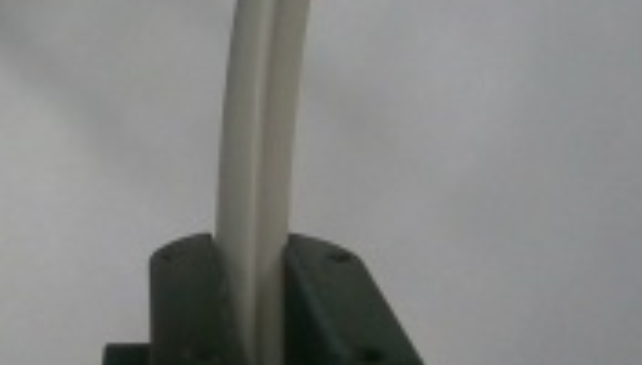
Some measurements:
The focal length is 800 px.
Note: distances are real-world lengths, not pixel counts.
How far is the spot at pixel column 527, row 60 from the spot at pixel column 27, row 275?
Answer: 140 mm
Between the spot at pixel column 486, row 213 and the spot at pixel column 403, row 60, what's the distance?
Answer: 48 mm
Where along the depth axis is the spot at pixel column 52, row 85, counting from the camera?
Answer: 230 mm
